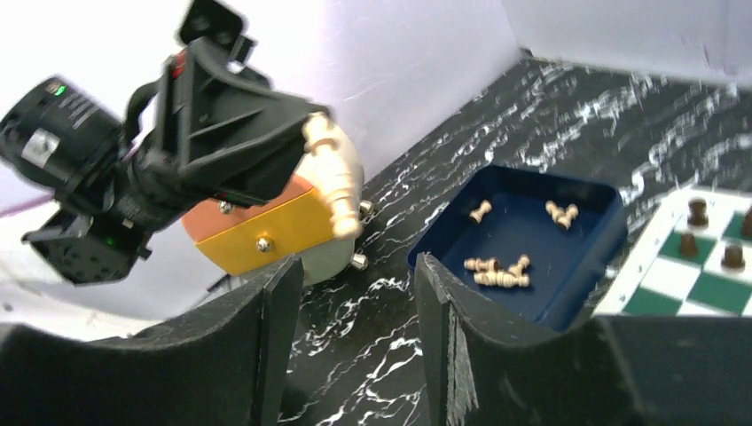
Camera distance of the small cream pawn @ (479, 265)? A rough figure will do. Approximately 468 millimeters.
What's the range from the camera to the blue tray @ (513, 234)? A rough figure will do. I'd estimate 486 millimeters.
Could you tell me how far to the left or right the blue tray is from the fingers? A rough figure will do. Looks like 183 millimeters to the right.
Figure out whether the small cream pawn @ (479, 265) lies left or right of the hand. The answer is right.
